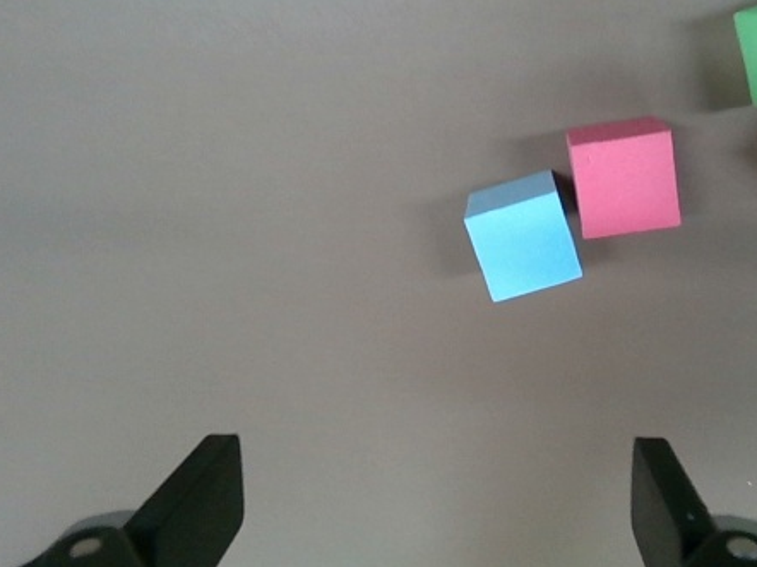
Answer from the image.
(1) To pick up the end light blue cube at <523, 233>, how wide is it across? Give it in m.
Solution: About 0.061 metres.
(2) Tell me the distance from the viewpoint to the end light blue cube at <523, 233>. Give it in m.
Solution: Close to 0.416 metres.
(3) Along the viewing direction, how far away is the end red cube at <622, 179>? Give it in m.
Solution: Around 0.406 metres.
